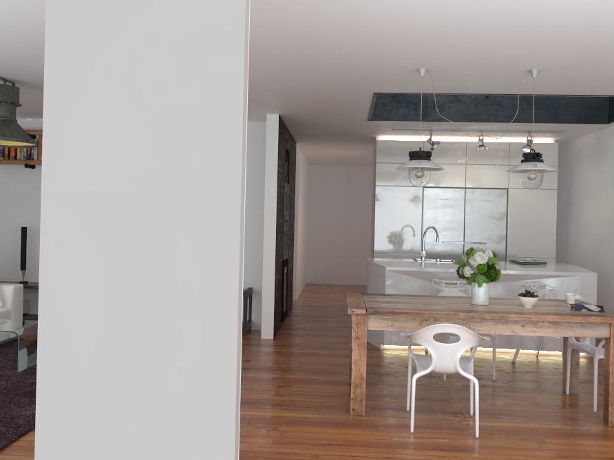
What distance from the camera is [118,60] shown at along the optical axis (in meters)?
2.36

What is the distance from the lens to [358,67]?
4.61m

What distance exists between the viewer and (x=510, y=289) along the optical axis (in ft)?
20.7

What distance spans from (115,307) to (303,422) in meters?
2.06

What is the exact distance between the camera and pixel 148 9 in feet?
7.72

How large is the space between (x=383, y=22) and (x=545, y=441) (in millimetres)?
2741

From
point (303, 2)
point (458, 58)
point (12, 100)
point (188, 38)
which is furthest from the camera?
point (12, 100)

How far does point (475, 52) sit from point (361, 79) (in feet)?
3.66

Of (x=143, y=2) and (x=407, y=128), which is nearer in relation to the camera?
(x=143, y=2)

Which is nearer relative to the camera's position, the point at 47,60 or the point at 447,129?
the point at 47,60

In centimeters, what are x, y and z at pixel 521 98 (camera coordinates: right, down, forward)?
(243, -149, 690)

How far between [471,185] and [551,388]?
366 centimetres

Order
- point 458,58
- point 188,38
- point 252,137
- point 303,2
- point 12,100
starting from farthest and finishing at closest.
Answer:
point 252,137, point 12,100, point 458,58, point 303,2, point 188,38

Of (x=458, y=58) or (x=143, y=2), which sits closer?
(x=143, y=2)

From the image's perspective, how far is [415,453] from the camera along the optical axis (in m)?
3.55

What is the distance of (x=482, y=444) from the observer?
3.73 metres

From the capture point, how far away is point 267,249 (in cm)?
681

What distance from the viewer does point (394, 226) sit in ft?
27.0

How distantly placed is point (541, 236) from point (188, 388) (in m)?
6.78

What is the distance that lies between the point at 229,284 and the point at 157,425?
0.62m

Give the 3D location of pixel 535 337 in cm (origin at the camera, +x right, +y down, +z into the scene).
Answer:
(234, 110, 629)

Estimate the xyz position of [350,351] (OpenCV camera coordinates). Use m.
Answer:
(0.36, 1.00, 5.01)

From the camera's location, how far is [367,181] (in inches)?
505
